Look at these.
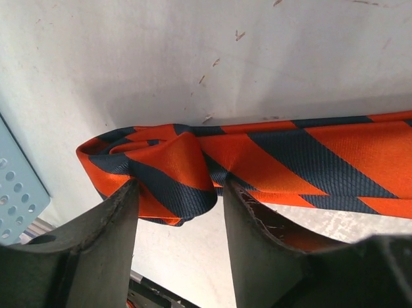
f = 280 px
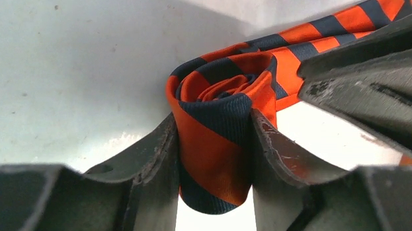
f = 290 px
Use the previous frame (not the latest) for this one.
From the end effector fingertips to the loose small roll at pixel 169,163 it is 24 mm.
